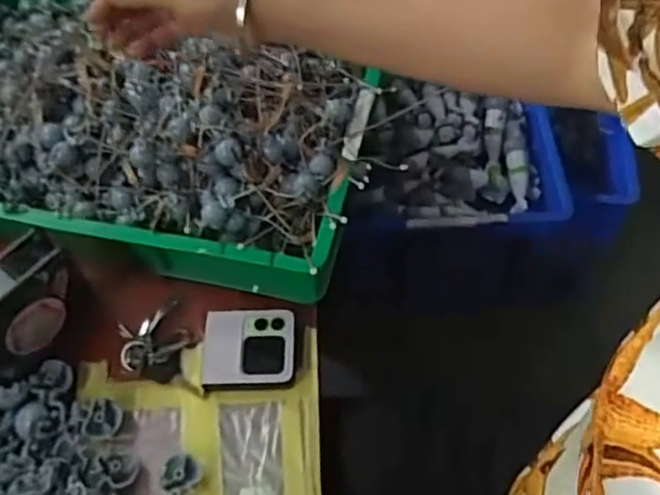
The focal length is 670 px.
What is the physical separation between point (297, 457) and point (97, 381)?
0.21 m

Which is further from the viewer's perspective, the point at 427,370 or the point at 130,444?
the point at 427,370

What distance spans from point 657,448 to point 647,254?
3.857ft

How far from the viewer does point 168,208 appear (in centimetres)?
67.0

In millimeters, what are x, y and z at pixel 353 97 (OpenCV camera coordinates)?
(26, -163, 725)

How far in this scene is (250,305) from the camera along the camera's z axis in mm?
682

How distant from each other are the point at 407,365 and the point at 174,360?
70.3 centimetres

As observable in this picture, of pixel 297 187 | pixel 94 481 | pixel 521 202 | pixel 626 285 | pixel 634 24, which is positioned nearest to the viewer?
pixel 634 24

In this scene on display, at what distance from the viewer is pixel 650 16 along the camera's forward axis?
308mm

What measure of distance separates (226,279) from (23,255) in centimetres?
19.4

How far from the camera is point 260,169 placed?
26.64 inches

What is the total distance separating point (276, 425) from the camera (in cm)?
63.2

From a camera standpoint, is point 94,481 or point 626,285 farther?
point 626,285

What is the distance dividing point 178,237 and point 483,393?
856 mm

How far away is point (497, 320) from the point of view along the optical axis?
1.32 metres

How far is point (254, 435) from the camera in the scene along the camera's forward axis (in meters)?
0.62

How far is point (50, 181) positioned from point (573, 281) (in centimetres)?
98.7

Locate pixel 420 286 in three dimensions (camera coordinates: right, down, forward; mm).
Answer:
(175, 76, 1292)

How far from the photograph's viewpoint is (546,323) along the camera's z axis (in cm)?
132.2

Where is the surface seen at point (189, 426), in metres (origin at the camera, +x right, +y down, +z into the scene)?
(-0.131, 0.167, 0.623)

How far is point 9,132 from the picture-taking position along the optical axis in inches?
29.52

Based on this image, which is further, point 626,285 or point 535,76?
point 626,285

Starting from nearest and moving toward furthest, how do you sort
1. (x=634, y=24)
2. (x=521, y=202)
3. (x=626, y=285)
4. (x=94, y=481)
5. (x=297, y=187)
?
(x=634, y=24), (x=94, y=481), (x=297, y=187), (x=521, y=202), (x=626, y=285)
